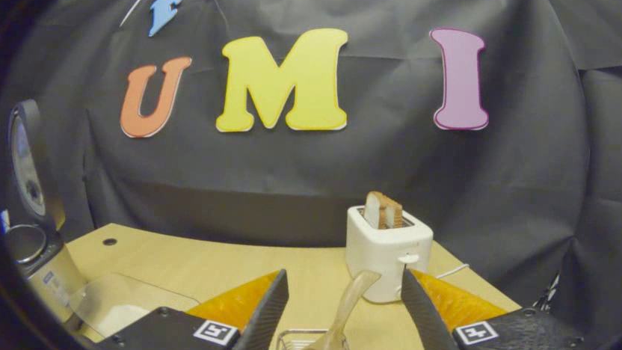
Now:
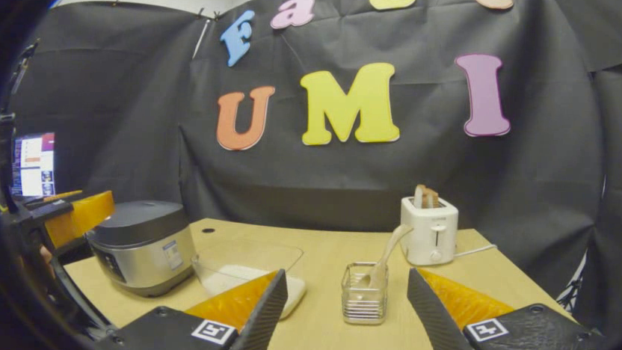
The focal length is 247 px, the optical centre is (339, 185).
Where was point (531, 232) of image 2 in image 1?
[502, 244]
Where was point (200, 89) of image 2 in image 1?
[114, 64]
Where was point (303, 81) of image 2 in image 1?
[226, 49]
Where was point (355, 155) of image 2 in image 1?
[285, 147]
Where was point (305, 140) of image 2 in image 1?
[220, 125]
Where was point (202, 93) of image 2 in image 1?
[114, 68]
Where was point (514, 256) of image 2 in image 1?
[484, 272]
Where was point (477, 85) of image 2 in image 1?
[453, 66]
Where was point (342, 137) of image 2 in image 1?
[269, 122]
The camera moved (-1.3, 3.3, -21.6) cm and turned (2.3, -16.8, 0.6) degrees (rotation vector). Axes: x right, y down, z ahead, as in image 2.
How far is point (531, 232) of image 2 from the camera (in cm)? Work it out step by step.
Same point in image 1: (502, 244)
Lens distortion: too large to triangulate
Depth: about 65.3 cm
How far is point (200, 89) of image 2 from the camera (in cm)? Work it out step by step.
Same point in image 1: (114, 64)
Lens distortion: too large to triangulate
Depth: about 102.2 cm
